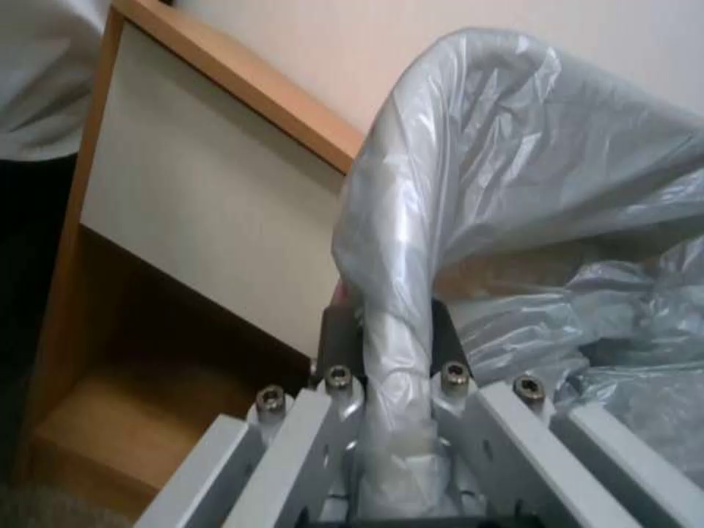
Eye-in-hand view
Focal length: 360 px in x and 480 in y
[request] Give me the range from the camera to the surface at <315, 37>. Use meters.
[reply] Approximately 0.59 m
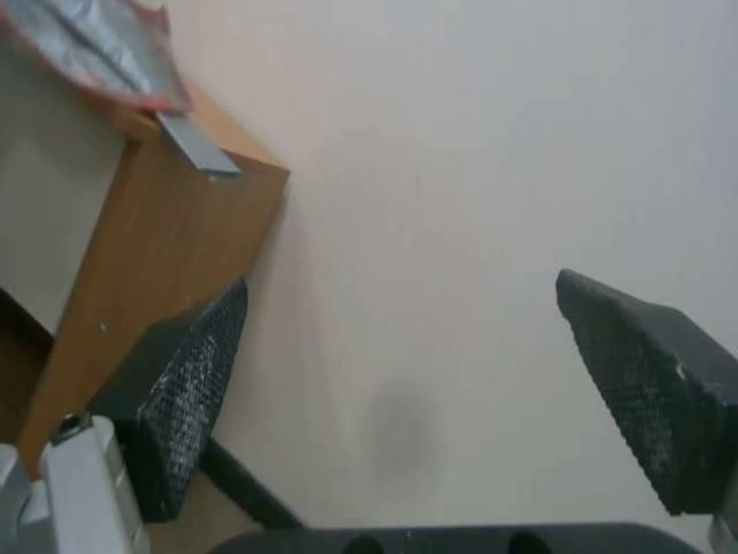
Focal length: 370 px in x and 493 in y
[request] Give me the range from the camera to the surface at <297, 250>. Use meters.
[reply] Approximately 0.64 m
